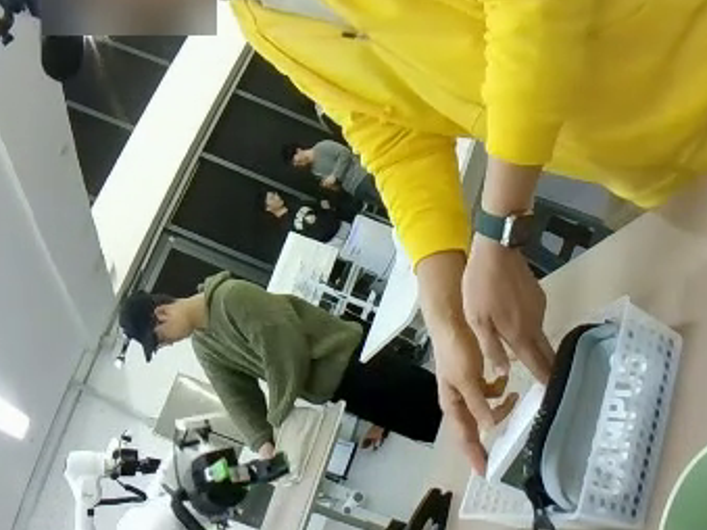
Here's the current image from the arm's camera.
The distance between the lens and the point at 155,134 is 5.9 metres.
A string stretched from the point at 3,295 to the point at 512,278 would measure 3.4 metres.
The distance between the lens and the point at 3,295 is 3.5 metres.
The point at 512,278 sits 0.7 metres from the camera.
The camera sees the point at 3,119 at a depth of 2.9 metres.
The camera is separated from the point at 272,211 by 6.0 metres.
Relative to the camera, the point at 232,180 sits at a depth of 6.0 metres.
